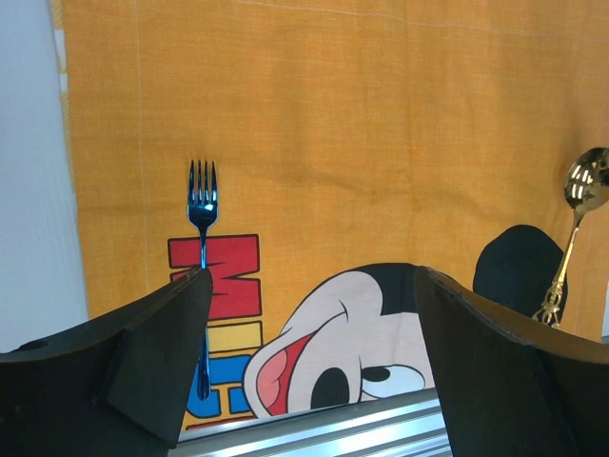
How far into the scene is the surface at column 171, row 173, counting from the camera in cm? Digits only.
29.5

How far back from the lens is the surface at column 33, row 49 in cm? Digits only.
25.8

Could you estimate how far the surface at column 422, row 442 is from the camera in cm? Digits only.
41.6

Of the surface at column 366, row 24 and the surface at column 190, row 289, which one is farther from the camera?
surface at column 366, row 24

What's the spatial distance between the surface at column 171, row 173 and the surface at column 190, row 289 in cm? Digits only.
19.5

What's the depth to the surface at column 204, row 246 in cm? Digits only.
31.1

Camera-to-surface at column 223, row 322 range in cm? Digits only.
32.8

